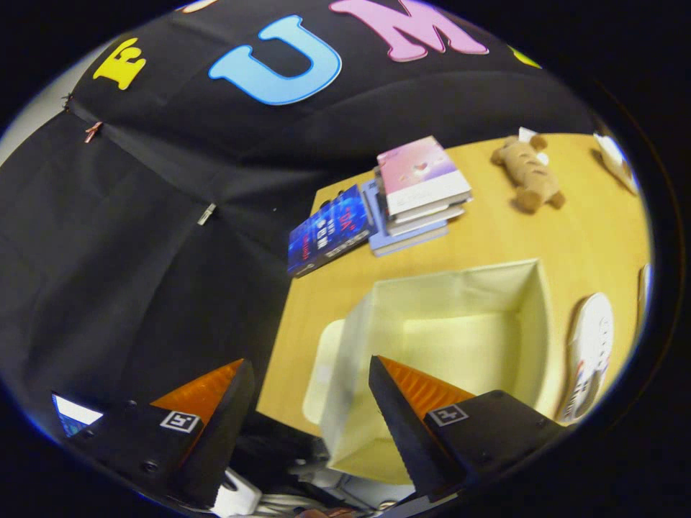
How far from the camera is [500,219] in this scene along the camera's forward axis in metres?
0.41

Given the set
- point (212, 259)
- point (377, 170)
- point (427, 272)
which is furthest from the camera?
point (212, 259)

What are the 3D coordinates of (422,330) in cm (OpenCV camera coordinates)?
(13.5, 13.8, 37.6)

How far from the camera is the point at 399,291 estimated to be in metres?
0.29

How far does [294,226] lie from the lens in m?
1.00

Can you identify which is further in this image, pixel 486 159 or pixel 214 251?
pixel 214 251

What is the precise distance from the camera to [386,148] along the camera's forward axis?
2.194ft

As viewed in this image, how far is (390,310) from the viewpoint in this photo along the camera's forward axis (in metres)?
0.33

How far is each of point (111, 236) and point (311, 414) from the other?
876 millimetres

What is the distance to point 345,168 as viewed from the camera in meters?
0.76

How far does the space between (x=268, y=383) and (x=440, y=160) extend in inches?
28.18

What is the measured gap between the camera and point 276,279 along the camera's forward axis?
3.364ft

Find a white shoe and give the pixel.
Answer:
(589, 352)

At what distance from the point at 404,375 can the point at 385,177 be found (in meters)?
0.50

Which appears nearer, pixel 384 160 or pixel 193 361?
pixel 384 160

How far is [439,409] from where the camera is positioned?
72 mm

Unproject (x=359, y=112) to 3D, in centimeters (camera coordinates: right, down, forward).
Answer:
(5.8, -47.8, 55.2)

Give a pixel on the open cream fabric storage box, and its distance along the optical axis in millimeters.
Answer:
(456, 288), 261 millimeters

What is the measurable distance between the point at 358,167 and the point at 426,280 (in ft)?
2.07
